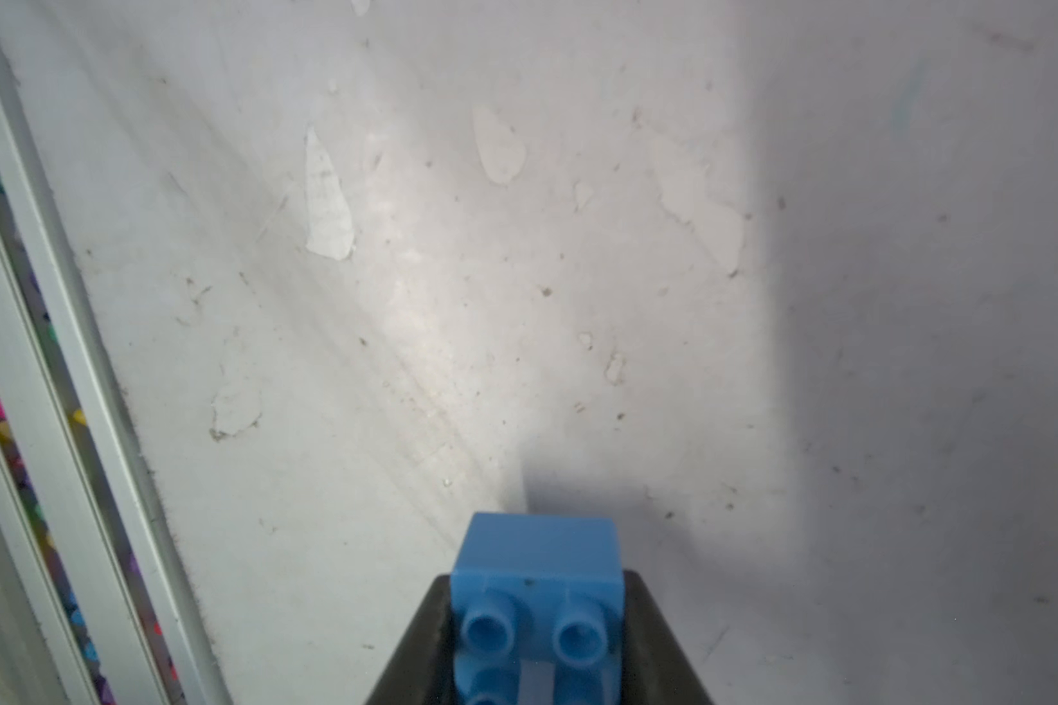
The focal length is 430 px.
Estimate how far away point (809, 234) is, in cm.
9.6
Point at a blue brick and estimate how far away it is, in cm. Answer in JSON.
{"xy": [537, 587], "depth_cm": 8.0}
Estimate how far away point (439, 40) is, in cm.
10.0
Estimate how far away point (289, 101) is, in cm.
10.7
